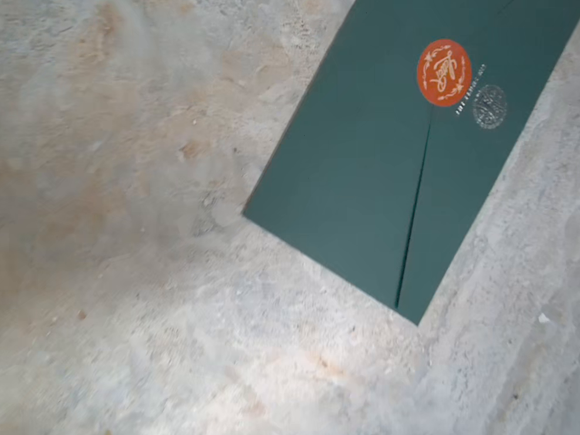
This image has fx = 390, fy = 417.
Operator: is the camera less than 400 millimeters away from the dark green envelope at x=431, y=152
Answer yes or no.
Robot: yes
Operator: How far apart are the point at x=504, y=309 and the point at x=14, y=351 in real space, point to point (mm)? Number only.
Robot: 250
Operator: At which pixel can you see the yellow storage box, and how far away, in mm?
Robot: not in frame
